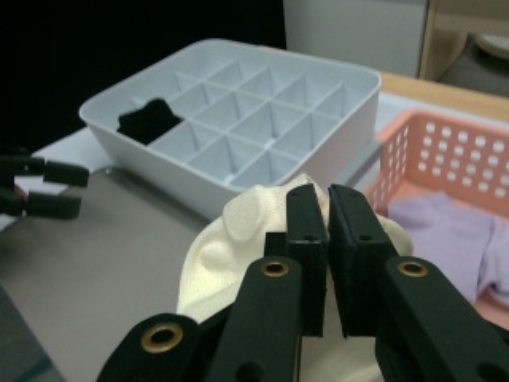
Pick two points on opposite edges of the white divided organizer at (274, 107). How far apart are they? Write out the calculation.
Physical span ≈ 33.5 cm
Edge pixels: (112, 157), (381, 80)
Span in the image = √((381 - 112)² + (157 - 80)²) = 280 px
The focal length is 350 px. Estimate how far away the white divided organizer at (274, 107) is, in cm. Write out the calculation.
Distance = focal length · physical span / span in the image = 350 · 33.5 / 280 = 41.9 cm
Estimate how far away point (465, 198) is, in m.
0.34
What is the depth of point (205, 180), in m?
0.30
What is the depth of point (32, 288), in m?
0.33
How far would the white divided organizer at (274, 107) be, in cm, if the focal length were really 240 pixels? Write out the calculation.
Distance = focal length · physical span / span in the image = 240 · 33.5 / 280 = 28.7 cm
